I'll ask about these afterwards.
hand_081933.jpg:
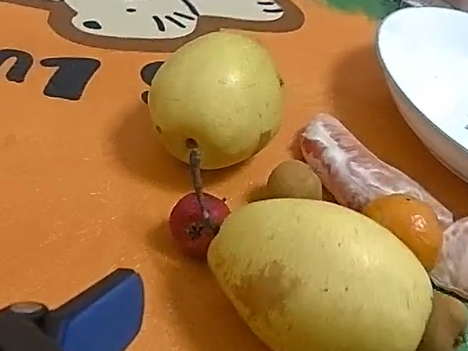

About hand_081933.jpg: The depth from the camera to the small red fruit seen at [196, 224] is 22.6 cm.
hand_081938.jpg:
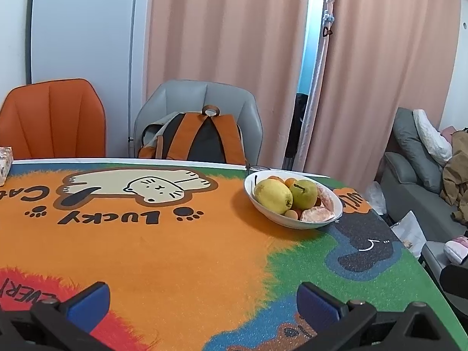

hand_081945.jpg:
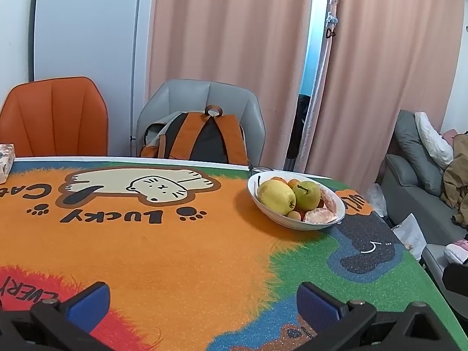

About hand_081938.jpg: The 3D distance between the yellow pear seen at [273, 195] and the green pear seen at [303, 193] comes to 6.0 cm.
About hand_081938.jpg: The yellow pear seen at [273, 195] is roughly 7.4 cm across.
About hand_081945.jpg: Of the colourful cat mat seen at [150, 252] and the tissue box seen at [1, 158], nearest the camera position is the colourful cat mat.
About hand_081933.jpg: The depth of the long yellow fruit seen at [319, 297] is 18.2 cm.
